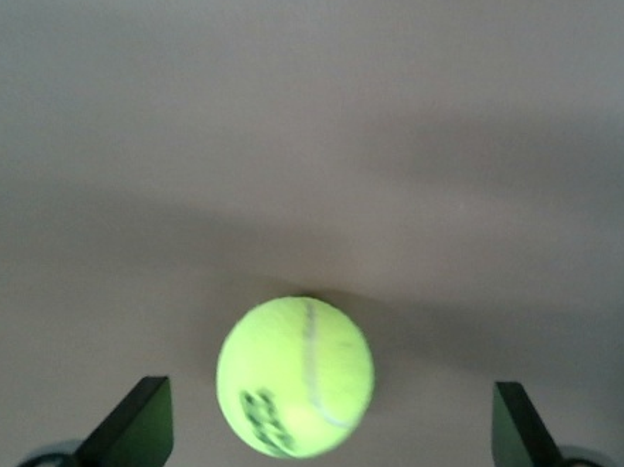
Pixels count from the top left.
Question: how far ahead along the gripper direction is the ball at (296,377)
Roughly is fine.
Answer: Around 0.05 metres forward.

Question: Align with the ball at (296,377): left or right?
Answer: It's left for the ball at (296,377).

